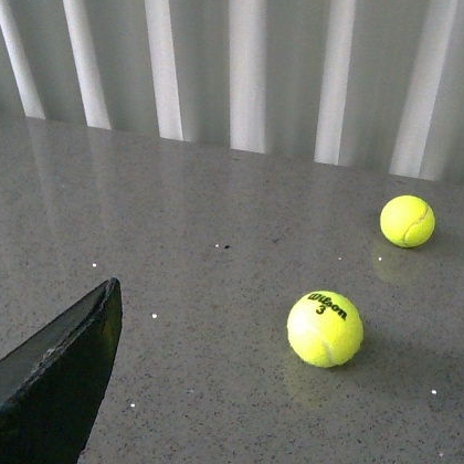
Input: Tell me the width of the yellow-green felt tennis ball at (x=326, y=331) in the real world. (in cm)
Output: About 6.6 cm.
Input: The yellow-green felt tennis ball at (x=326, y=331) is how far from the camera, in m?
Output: About 0.376 m.
